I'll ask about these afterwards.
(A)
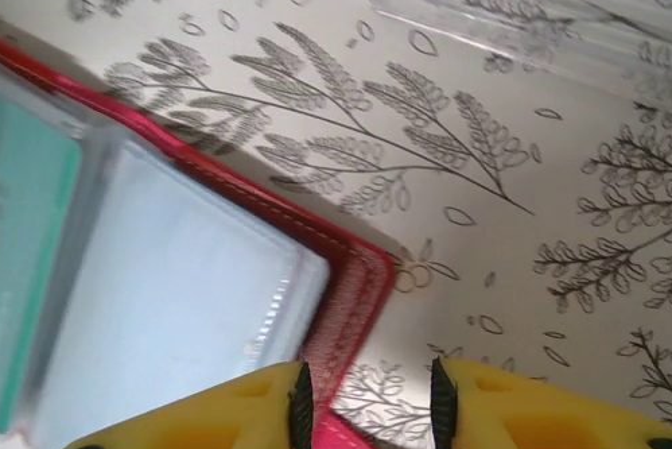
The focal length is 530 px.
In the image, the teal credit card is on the left.
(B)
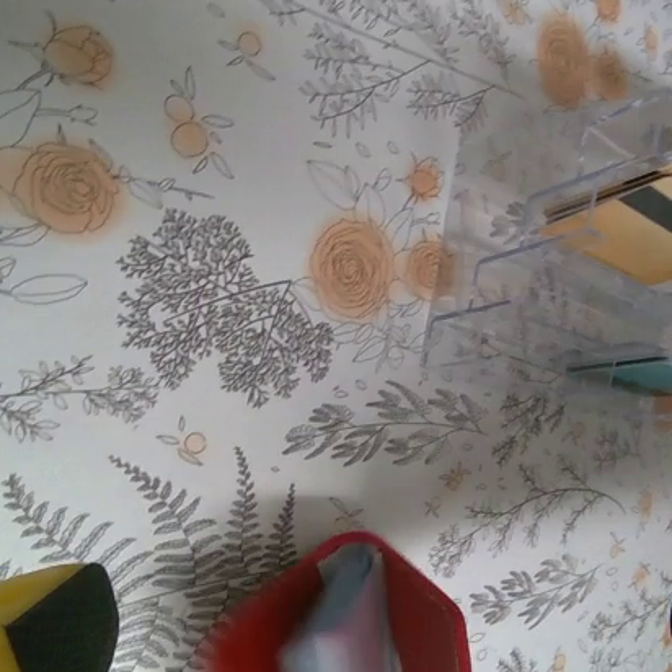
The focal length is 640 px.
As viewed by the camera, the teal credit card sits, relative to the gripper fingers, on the right.
